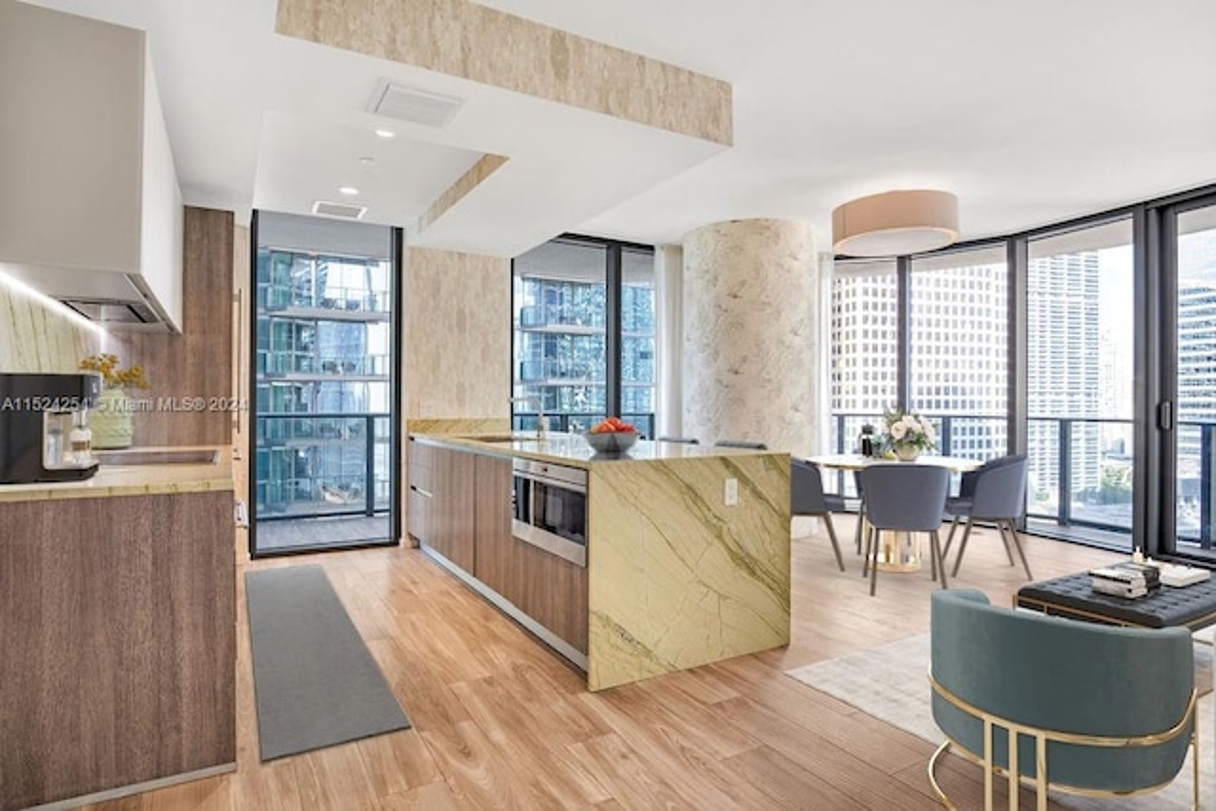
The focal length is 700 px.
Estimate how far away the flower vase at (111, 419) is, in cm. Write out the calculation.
Edges: (112, 388), (112, 449)
Actual span ≈ 29.6 cm
Apparent span = 449 − 388 = 61 px
Distance = focal length × actual span / apparent span = 700 × 29.6 / 61 = 339.7 cm
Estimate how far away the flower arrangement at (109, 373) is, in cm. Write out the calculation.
Edges: (83, 359), (146, 388)
Actual span ≈ 33.9 cm
Apparent span = √((146 − 83)² + (388 − 359)²) = 69 px
Distance = focal length × actual span / apparent span = 700 × 33.9 / 69 = 343.9 cm
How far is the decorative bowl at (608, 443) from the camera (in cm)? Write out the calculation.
Edges: (585, 438), (638, 438)
Actual span ≈ 24.9 cm
Apparent span = 638 − 585 = 53 px
Distance = focal length × actual span / apparent span = 700 × 24.9 / 53 = 328.9 cm
